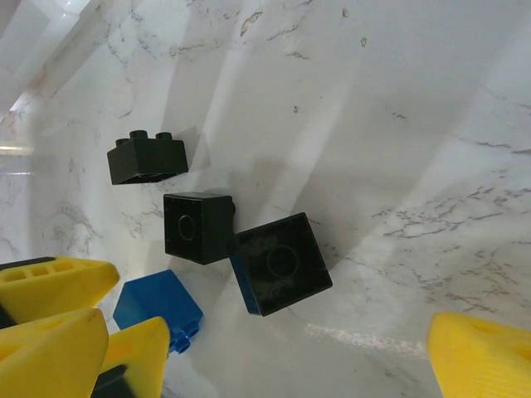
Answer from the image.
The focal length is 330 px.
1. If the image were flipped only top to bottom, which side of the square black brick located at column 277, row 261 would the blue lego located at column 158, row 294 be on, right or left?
left
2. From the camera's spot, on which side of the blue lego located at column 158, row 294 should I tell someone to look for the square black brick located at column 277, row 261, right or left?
right
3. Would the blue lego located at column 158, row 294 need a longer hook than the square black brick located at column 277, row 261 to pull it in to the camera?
yes
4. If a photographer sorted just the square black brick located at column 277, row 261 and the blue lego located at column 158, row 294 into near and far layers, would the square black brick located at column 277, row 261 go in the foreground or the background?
the foreground
